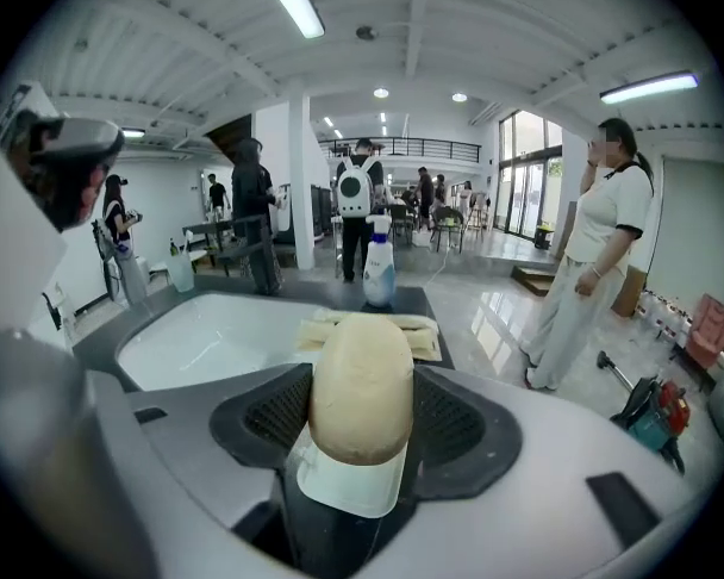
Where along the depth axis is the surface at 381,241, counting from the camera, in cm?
approx. 32.6 cm
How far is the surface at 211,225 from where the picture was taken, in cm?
approx. 217.9 cm
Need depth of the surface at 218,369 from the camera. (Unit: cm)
approx. 23.0 cm
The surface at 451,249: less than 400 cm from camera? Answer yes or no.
yes
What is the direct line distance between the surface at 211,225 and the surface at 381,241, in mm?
approx. 3097 mm
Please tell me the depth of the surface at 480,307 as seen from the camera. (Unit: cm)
approx. 174.0 cm
